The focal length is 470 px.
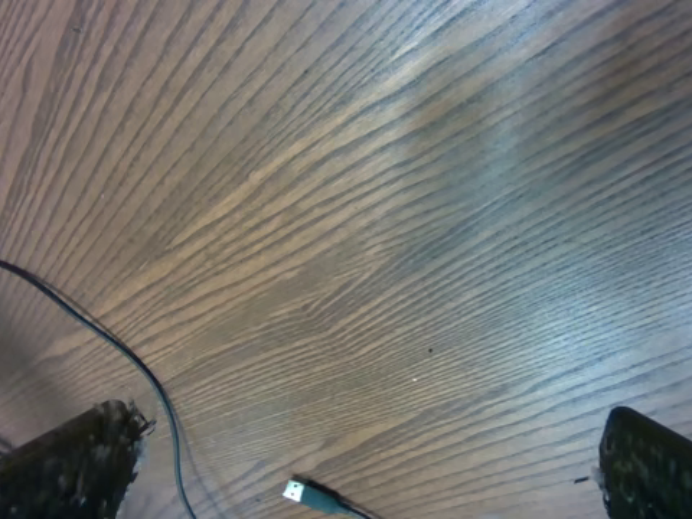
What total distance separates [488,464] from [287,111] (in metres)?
0.226

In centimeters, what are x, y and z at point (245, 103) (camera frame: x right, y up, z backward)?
(-4.6, 7.3, -22.0)

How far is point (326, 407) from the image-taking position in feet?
0.989

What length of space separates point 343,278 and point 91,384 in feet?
0.909

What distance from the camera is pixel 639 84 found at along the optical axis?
0.156m

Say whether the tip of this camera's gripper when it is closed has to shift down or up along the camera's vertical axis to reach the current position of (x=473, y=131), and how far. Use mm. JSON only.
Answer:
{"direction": "up", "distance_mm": 86}

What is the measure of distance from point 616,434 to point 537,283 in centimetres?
12.6

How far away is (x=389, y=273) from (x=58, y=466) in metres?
0.177

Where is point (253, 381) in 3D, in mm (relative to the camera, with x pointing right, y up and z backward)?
(-61, -81, -317)

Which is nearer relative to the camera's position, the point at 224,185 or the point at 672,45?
the point at 672,45

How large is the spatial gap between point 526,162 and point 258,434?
26.9cm

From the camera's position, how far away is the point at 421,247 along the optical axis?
220mm

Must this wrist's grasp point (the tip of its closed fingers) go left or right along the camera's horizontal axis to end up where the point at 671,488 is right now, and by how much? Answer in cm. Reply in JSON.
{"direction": "right", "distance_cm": 4.6}

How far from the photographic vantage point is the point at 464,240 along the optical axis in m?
0.210

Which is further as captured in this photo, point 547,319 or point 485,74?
point 547,319

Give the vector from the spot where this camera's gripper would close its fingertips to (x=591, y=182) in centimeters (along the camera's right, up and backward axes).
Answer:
(9.0, 6.5, -8.2)

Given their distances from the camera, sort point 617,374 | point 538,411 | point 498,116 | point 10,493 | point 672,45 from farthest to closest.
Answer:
1. point 538,411
2. point 617,374
3. point 498,116
4. point 672,45
5. point 10,493

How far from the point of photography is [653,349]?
0.199 meters

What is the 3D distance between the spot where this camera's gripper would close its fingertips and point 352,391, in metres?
0.196

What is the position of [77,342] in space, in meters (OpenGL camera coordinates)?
(-0.210, -0.065, -0.379)

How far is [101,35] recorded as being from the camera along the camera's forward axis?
23.3 cm

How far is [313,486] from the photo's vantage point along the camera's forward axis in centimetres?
35.1

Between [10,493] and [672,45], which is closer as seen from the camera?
[10,493]

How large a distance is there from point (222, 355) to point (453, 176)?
200mm

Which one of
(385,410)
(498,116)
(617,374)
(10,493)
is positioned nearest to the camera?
(10,493)

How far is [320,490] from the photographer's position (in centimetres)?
34.9

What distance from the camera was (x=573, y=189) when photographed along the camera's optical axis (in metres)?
0.181
